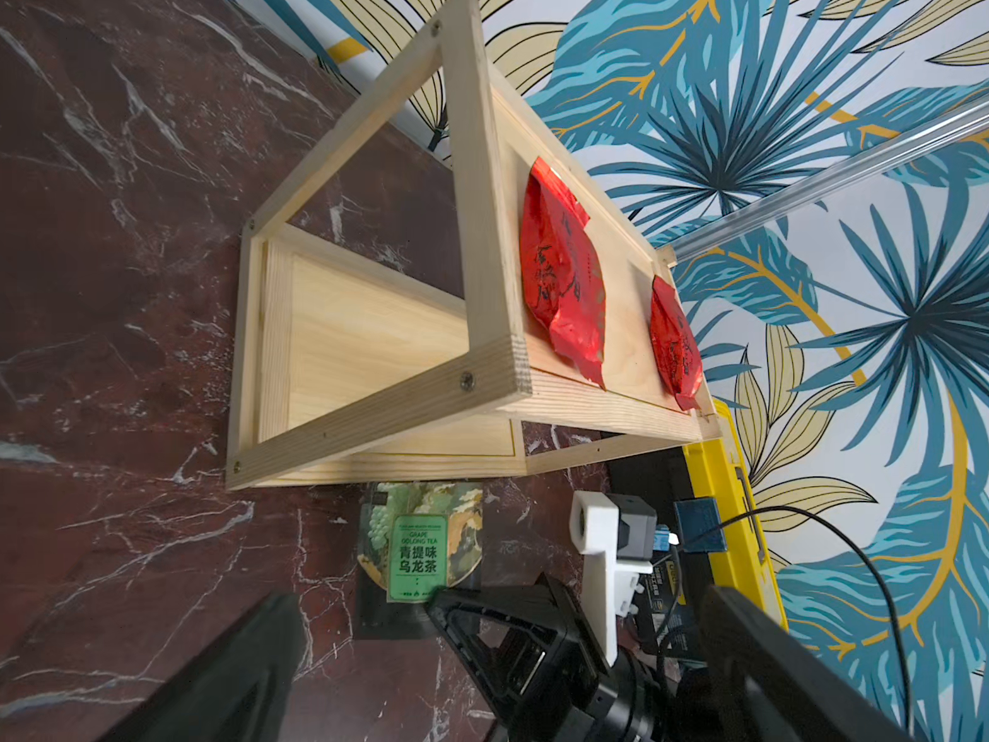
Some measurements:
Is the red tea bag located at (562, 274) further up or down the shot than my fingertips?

The red tea bag located at (562, 274) is further up in the shot.

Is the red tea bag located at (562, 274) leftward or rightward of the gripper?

Easy: right.

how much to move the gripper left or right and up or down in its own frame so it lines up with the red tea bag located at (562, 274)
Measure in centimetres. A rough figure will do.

The gripper should go 3 cm to the right and 4 cm up.

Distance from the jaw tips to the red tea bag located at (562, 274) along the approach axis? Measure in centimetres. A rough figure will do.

Around 12 cm to go.

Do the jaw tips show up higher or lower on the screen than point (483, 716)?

The jaw tips are higher in the picture.

